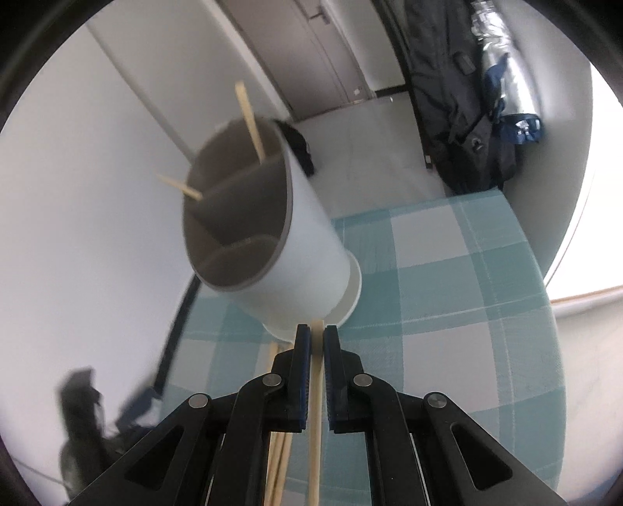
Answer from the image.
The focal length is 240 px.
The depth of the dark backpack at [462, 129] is 0.281 metres.
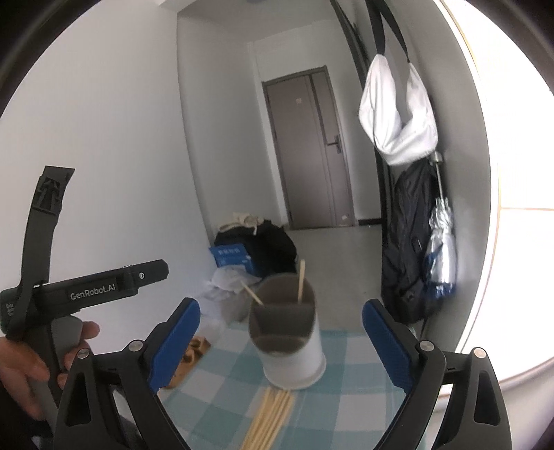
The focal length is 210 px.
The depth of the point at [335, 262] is 1.680 metres.
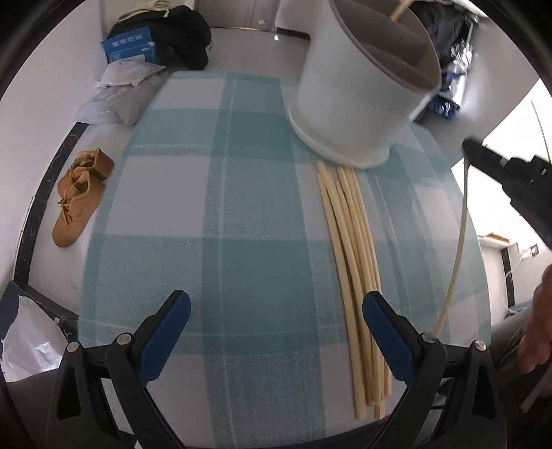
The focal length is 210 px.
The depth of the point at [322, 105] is 0.142 metres.
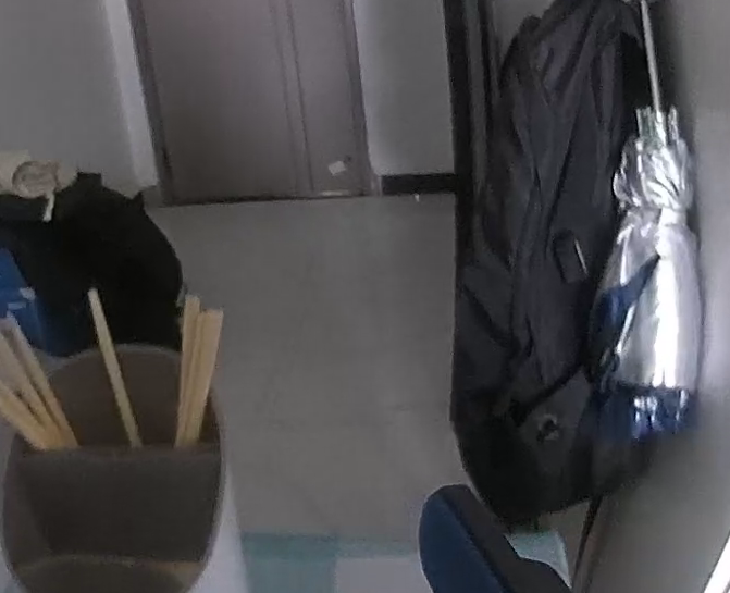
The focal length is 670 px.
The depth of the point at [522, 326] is 0.523 metres.
